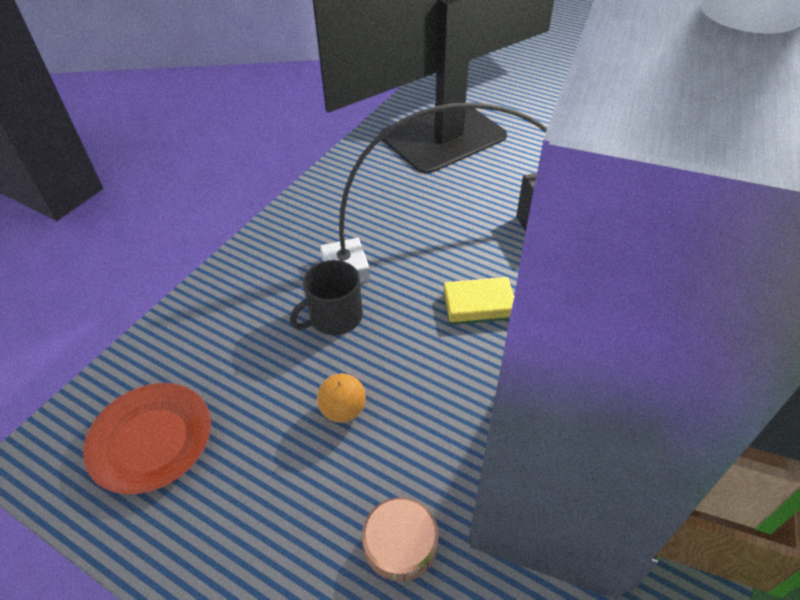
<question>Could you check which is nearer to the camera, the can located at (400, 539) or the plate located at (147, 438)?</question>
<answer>the can</answer>
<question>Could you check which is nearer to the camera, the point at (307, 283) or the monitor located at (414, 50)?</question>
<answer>the point at (307, 283)</answer>
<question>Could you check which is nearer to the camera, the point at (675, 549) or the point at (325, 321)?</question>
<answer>the point at (675, 549)</answer>
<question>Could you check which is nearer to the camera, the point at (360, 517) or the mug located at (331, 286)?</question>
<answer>the point at (360, 517)</answer>
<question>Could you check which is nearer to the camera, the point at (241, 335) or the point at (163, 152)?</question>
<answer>the point at (241, 335)</answer>
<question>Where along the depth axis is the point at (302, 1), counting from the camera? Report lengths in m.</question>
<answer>2.723 metres</answer>
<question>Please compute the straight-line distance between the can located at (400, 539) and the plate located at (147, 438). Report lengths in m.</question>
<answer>0.361 metres</answer>
